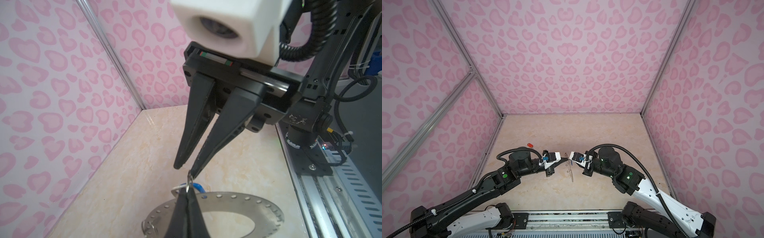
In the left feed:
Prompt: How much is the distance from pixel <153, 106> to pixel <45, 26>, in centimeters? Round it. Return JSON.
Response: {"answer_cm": 56}

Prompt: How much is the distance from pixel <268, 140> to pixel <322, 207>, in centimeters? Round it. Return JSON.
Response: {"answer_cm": 19}

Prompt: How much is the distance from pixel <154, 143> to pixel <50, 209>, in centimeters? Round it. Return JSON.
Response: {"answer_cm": 41}

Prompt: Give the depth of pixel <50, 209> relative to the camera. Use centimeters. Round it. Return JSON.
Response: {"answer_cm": 47}

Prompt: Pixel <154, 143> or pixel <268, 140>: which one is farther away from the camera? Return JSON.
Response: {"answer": "pixel <154, 143>"}

